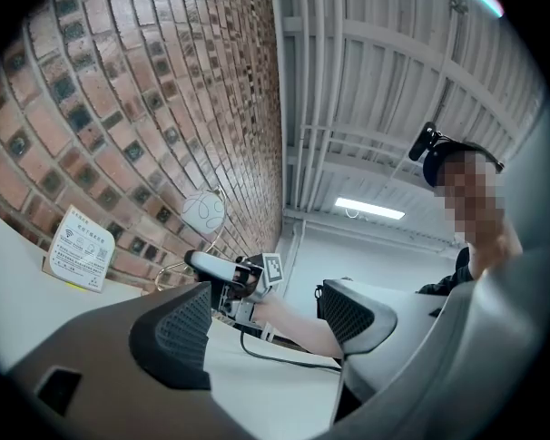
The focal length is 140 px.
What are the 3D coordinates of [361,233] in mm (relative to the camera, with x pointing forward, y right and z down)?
(2800, 1925, 317)

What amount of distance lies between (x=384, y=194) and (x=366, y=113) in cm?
154.5

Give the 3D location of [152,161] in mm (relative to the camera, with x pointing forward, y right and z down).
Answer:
(268, -324, -153)

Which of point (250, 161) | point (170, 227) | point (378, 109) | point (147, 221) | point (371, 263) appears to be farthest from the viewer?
point (371, 263)

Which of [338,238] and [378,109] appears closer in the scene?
[378,109]

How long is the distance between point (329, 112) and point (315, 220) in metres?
2.072

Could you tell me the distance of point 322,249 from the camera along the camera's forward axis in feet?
9.724

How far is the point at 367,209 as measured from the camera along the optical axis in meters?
1.946

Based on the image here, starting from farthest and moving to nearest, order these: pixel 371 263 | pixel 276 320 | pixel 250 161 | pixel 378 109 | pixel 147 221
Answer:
pixel 371 263 → pixel 378 109 → pixel 250 161 → pixel 147 221 → pixel 276 320

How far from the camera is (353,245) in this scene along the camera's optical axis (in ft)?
9.671

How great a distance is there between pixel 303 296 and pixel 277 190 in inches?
82.75

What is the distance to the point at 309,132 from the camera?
1398 mm

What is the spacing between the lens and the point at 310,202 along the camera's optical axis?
247.2 cm

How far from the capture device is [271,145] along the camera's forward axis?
1153 millimetres

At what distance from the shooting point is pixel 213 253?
2.232 ft

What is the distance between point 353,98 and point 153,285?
2312mm

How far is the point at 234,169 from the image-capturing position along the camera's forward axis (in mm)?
676

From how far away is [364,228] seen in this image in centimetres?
275.8

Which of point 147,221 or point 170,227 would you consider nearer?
point 147,221

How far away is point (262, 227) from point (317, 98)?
1.454 meters

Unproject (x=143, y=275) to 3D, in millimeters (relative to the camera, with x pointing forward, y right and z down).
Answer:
(304, -399, 179)

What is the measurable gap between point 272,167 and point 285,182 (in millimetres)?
764
